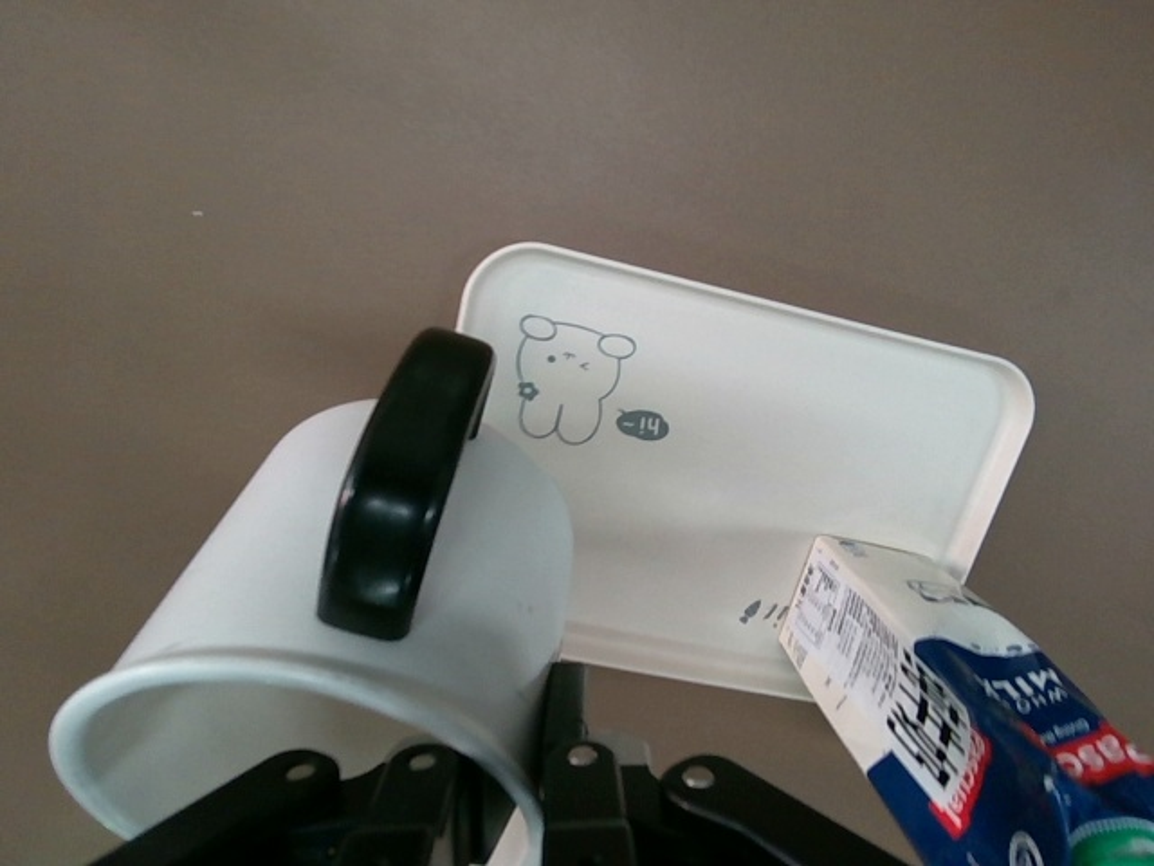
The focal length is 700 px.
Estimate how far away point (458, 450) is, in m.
0.111
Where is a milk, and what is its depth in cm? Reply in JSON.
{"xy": [938, 724], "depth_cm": 28.2}
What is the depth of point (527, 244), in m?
0.334
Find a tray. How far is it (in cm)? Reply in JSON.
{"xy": [776, 453], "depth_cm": 37.8}
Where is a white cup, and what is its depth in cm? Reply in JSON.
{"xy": [363, 612], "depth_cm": 10.7}
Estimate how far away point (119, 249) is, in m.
0.334
